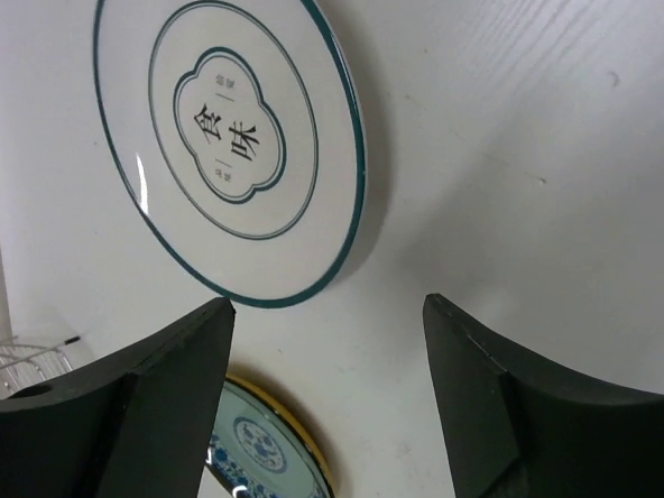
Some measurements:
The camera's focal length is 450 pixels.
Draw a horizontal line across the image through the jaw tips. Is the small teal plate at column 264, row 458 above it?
No.

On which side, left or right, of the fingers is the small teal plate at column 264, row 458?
Left.

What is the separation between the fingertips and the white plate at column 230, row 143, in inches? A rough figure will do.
About 5 in.

